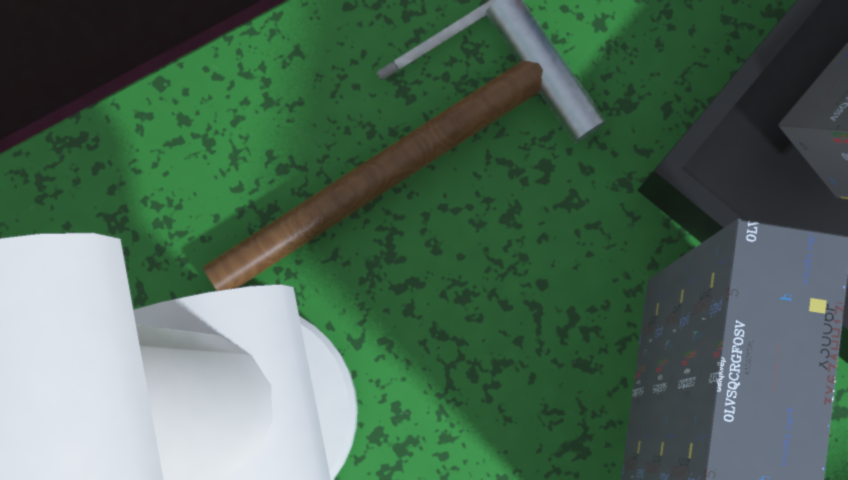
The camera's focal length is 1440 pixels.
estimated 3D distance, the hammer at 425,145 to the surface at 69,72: 89.2 centimetres
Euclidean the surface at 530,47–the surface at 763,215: 19.8 centimetres
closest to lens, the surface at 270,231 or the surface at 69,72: The surface at 270,231
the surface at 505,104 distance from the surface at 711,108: 14.1 centimetres
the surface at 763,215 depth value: 99.0 centimetres
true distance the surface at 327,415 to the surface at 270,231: 13.0 centimetres
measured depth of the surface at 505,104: 98.0 centimetres
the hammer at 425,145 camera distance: 97.3 centimetres
